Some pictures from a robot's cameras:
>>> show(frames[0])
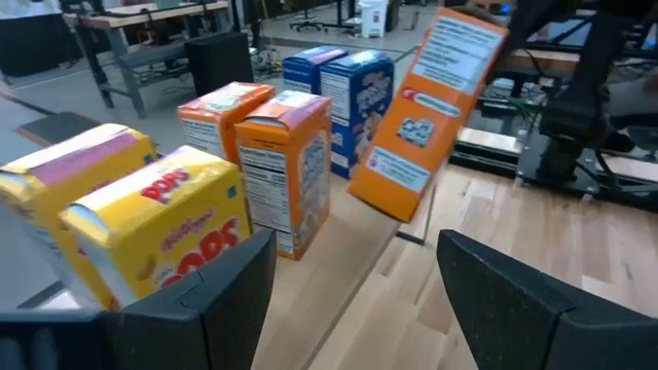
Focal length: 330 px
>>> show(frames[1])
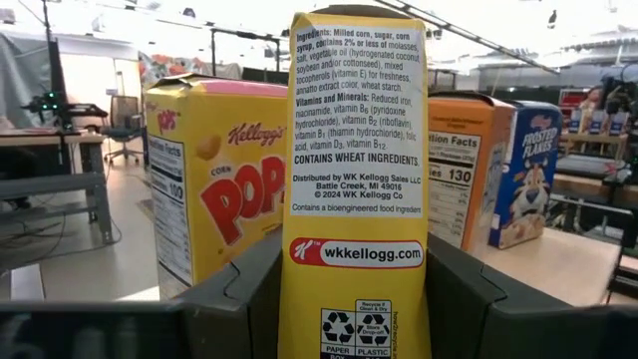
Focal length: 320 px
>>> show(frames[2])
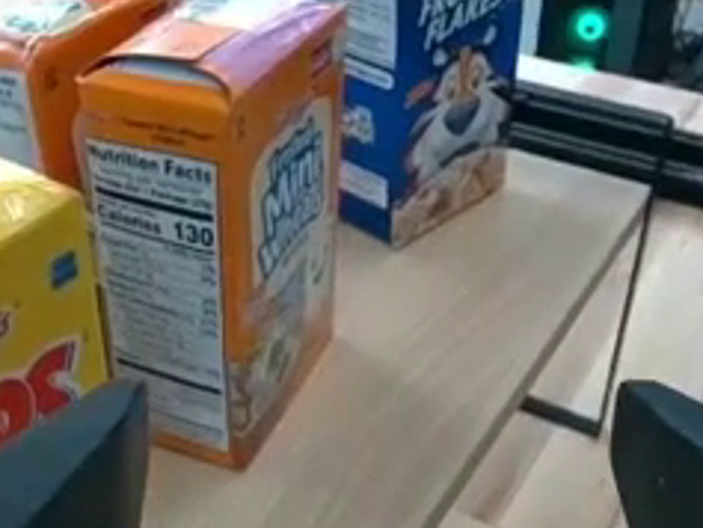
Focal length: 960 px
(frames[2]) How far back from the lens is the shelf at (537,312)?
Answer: The camera is 34.6 cm from the shelf at (537,312).
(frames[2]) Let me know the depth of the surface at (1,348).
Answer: I'd say 17.7 cm.
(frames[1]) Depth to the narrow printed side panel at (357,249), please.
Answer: 7.6 cm, roughly.
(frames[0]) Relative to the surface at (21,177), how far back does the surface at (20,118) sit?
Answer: Roughly 308.3 cm.
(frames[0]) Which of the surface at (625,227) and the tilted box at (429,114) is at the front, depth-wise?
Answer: The nearer one is the tilted box at (429,114).
